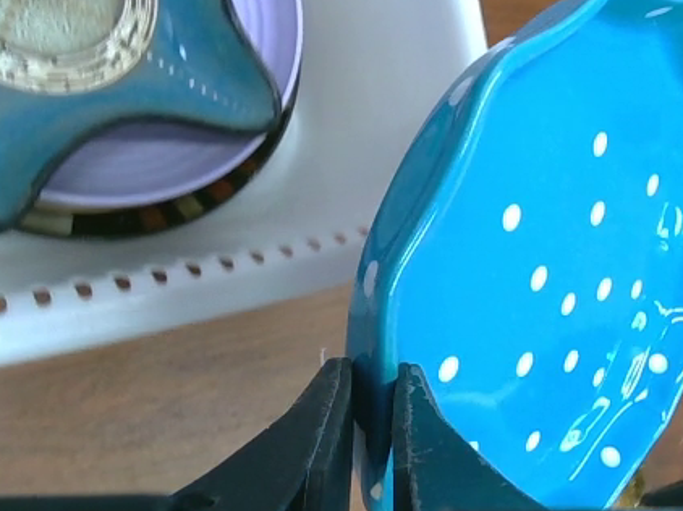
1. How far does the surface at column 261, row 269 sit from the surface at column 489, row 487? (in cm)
16.7 cm
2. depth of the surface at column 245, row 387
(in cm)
38.6 cm
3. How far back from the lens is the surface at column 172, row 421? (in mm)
365 mm
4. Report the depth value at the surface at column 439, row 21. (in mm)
301 mm
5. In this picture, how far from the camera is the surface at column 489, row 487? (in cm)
7.5 cm
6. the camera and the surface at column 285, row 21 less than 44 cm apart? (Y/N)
Y
